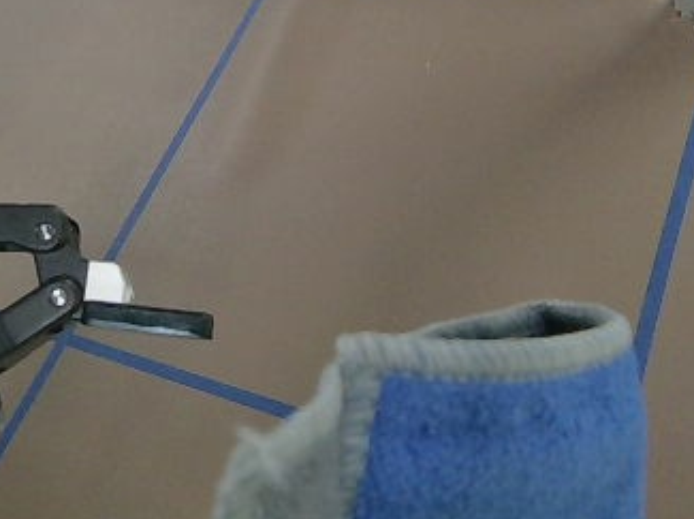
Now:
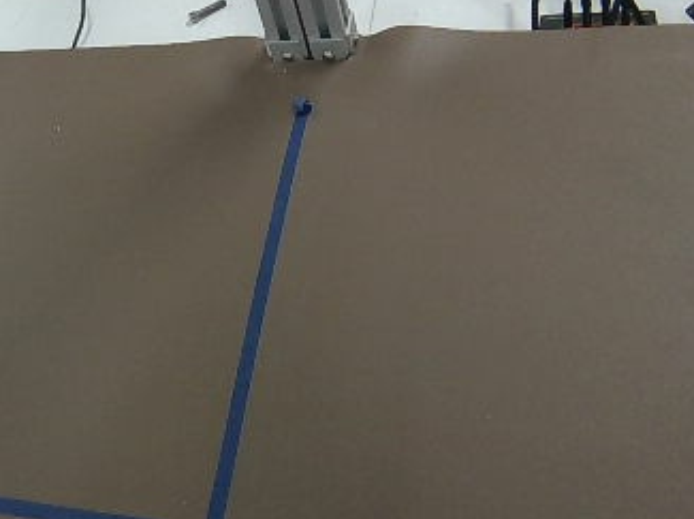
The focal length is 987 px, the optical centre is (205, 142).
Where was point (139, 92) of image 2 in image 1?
[519, 36]
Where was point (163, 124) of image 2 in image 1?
[546, 73]
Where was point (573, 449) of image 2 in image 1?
out of view
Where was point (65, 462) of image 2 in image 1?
hidden
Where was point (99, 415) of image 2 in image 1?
hidden
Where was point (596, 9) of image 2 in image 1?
out of view
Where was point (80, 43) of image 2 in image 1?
out of view
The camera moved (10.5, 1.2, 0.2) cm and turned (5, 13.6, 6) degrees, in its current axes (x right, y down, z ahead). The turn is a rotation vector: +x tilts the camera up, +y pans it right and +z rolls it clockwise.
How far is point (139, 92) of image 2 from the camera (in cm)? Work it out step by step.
Same point in image 1: (519, 36)
Lens distortion: small
Without the rotation = (519, 36) rotated by (-5, -13.6, -6) degrees = (266, 107)
Disparity in x = 266 - 139 = 127 px
Pixels from centre = 266 - 205 = 61 px
Depth = (focal length · move right - pixels from centre · move ahead) / disparity = (987 · 10.5 - 61 · 0.2) / 127 = (10363.5 - 12.2) / 127 = 10351.3 / 127 = 81.5 cm
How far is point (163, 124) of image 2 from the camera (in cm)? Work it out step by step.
Same point in image 1: (546, 73)
Lens distortion: small
Without the rotation = (546, 73) rotated by (-5, -13.6, -6) degrees = (295, 139)
Disparity in x = 295 - 163 = 132 px
Pixels from centre = 295 - 205 = 90 px
Depth = (focal length · move right - pixels from centre · move ahead) / disparity = (987 · 10.5 - 90 · 0.2) / 132 = (10363.5 - 18) / 132 = 10345.5 / 132 = 78.4 cm
